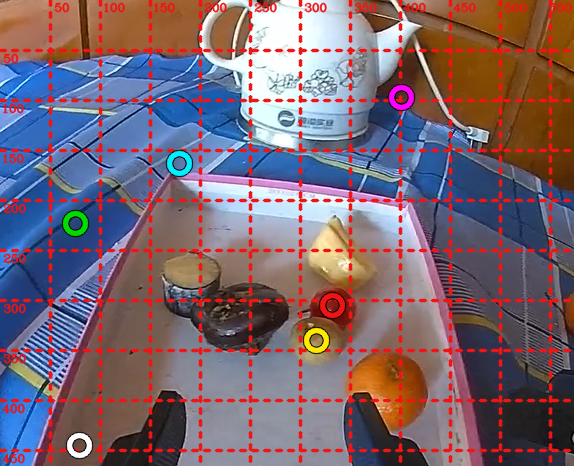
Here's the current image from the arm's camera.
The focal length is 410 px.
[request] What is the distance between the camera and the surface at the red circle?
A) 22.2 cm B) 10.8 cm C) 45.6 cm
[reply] A)
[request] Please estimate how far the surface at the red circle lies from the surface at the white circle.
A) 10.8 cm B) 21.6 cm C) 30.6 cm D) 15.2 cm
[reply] D)
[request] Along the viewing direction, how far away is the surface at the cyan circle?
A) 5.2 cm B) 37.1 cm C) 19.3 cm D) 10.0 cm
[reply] B)
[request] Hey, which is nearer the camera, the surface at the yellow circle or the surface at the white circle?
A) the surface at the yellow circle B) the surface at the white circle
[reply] B)
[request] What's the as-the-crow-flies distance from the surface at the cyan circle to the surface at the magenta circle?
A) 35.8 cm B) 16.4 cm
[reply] A)
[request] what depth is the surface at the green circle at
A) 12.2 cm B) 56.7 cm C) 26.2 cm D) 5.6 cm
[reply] C)
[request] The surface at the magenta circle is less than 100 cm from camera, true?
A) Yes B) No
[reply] A)
